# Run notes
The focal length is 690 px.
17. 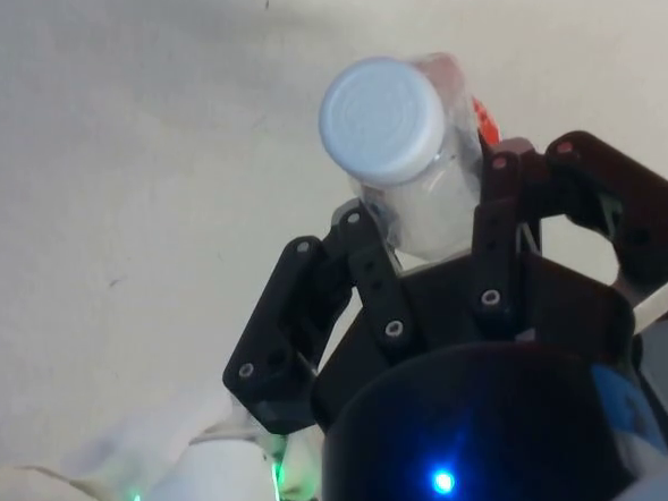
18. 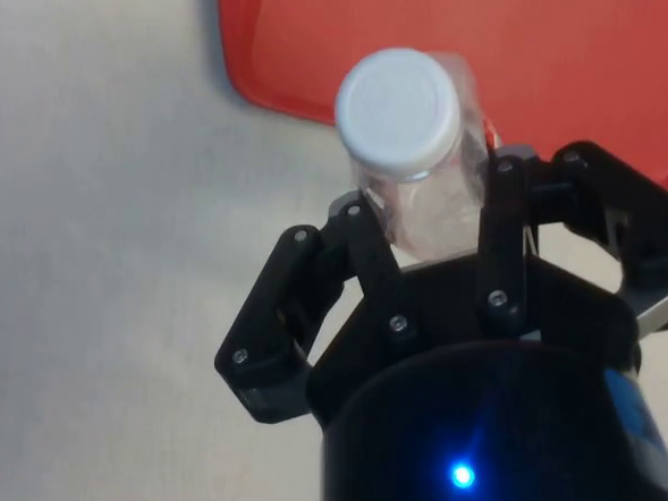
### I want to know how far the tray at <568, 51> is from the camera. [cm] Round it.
45

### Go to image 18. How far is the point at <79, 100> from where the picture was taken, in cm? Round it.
40

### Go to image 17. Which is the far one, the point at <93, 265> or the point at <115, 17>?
point at <93, 265>

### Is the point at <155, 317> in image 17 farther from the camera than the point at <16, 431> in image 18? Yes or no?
yes

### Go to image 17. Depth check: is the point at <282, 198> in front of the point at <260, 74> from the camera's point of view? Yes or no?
no

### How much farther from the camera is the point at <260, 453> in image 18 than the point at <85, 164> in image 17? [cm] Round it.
8

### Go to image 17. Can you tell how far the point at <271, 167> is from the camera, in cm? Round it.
49

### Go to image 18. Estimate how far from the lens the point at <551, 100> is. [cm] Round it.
46

